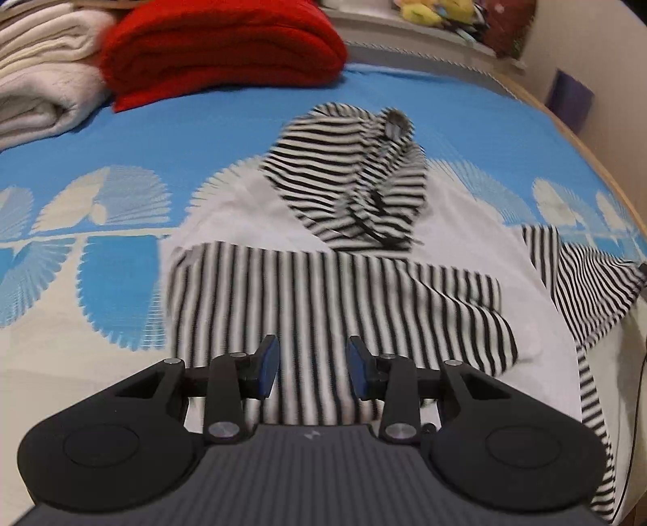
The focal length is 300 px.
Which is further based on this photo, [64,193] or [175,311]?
[64,193]

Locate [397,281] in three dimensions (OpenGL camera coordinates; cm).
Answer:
(8.1, -1.4, -30.6)

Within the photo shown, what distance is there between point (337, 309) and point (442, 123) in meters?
0.562

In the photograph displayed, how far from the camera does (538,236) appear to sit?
38.4 centimetres

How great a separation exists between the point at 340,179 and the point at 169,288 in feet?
0.856

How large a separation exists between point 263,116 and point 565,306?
0.635 m

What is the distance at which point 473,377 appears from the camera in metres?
0.081

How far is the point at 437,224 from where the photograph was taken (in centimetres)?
39.2

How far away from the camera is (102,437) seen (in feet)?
0.153

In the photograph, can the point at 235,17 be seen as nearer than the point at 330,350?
No

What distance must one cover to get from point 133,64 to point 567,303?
37.96 inches

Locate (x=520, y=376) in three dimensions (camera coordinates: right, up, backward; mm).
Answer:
(236, -126, -280)

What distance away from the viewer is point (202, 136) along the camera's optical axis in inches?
19.42

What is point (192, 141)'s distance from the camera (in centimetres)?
48.5

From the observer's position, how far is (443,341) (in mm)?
281

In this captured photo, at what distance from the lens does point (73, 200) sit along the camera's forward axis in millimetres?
387

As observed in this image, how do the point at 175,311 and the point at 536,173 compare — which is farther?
the point at 536,173
